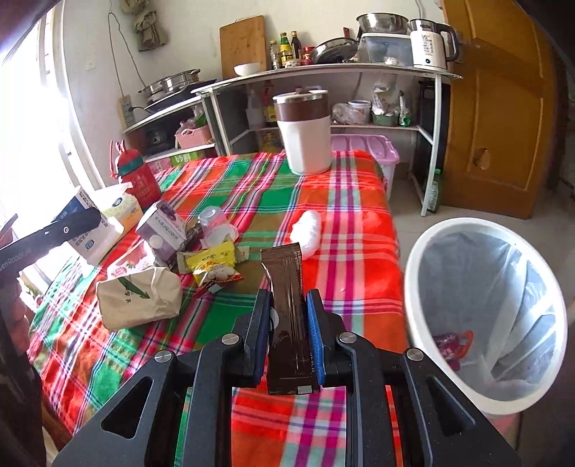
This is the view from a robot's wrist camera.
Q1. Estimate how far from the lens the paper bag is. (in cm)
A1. It's about 17.5 centimeters away.

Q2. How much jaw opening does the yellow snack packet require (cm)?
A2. The yellow snack packet: about 4.4 centimeters.

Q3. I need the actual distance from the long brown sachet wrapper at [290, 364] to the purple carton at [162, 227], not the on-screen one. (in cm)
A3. Around 19.5 centimeters.

